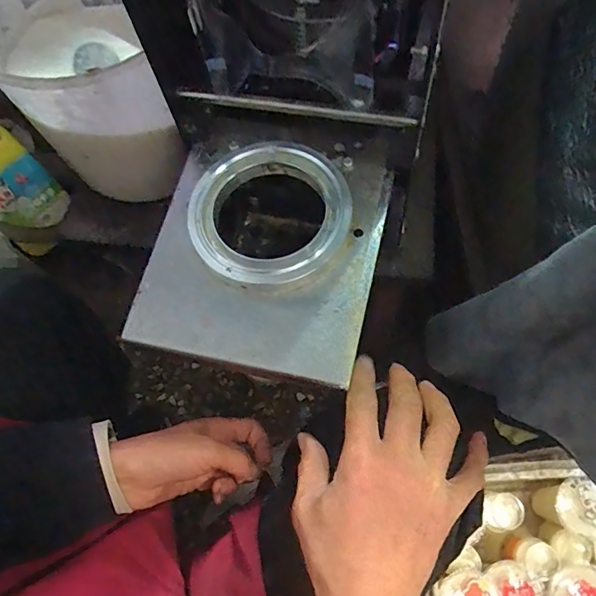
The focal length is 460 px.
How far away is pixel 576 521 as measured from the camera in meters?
0.625

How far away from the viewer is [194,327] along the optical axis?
0.354 metres

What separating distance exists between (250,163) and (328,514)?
28.1 centimetres

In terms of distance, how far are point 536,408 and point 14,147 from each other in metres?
0.955

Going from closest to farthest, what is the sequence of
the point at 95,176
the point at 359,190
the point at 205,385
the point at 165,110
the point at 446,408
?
the point at 446,408
the point at 359,190
the point at 165,110
the point at 95,176
the point at 205,385

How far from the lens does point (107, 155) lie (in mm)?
476

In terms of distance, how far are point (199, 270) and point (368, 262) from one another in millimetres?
133

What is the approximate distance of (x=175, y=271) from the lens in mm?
376

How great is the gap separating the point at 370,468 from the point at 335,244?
0.549 feet

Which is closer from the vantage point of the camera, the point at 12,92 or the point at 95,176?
the point at 12,92

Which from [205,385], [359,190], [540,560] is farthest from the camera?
[205,385]

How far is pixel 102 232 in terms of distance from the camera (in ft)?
1.728

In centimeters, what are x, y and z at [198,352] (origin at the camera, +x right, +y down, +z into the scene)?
(-7.3, 4.2, 34.6)

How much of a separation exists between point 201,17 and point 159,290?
24.4cm

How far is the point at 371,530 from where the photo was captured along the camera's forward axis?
0.272 m

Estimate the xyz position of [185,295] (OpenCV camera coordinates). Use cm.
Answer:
(-8.7, 0.0, 36.9)

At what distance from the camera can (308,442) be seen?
0.350m

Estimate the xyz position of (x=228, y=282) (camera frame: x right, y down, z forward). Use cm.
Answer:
(-5.3, -1.0, 36.4)

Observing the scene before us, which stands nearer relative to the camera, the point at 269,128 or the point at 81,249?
the point at 269,128

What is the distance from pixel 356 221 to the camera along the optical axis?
38.0 cm

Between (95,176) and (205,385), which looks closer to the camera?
(95,176)

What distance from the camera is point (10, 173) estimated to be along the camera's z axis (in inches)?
34.02

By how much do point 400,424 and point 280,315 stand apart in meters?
0.120
